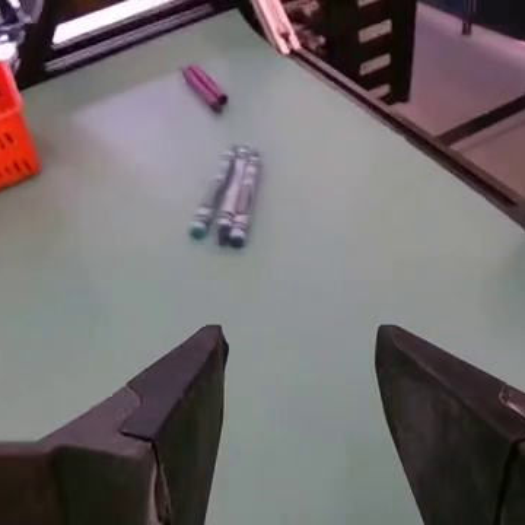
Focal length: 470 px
Question: Am I to the right of the purple crayon located at 206,88, meaning I should slide left? True or false?
Answer: true

